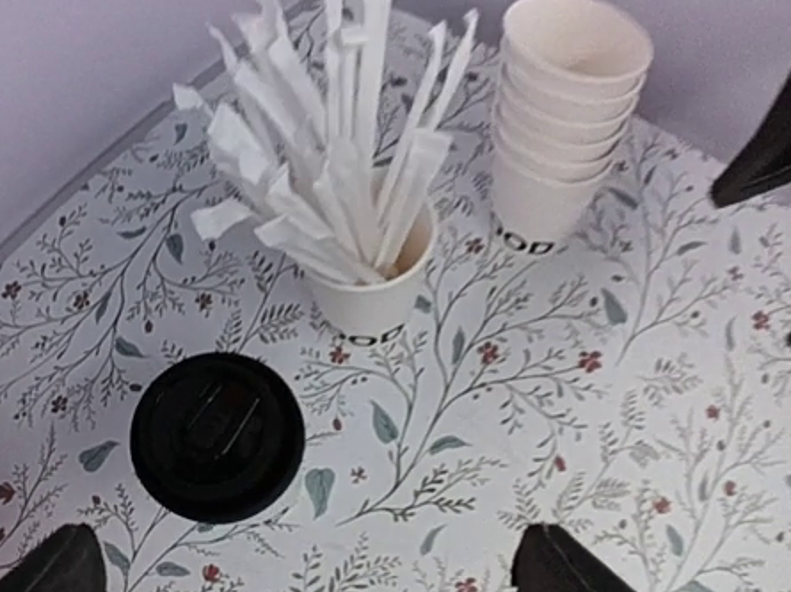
Moving the black lid away from the photo's centre by pulling: which side is the puller on, left or right?
left
Counting objects from the left edge of the photo, would the black lid be counted before the white cup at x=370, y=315?
yes
If the items were numbered upward starting from the bottom of the picture, which of the white cup or the black lid gets the smaller number?
the black lid
